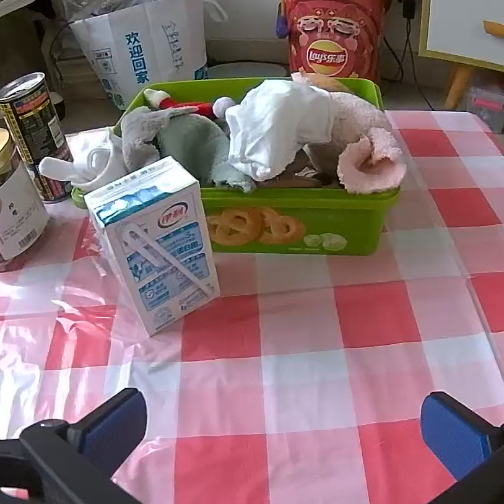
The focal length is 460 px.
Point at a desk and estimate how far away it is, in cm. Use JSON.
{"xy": [279, 355], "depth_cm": 30.0}
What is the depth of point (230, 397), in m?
0.282
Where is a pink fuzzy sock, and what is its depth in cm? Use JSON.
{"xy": [372, 156], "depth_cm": 30.8}
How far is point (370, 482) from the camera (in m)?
0.241
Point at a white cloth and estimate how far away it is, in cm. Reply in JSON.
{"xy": [279, 126], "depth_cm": 27.8}
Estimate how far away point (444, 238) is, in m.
0.364
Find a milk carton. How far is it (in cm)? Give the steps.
Location: (161, 243)
Edge pixels: (112, 268), (206, 223)
Span in the image = √((206 - 112)² + (268 - 223)²) = 104 px
Actual span ≈ 6.4 cm
Depth = focal length × actual span / span in the image = 460 × 6.4 / 104 = 28.3 cm
